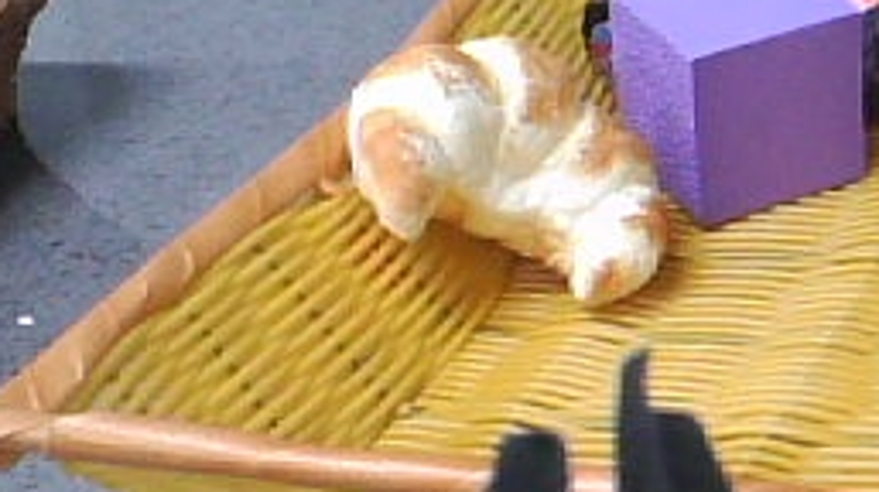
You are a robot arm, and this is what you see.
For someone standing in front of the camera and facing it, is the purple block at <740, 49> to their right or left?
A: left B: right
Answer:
A
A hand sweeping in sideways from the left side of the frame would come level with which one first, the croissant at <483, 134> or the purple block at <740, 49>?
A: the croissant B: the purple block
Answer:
A
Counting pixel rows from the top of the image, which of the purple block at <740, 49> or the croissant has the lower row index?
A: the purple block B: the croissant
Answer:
A
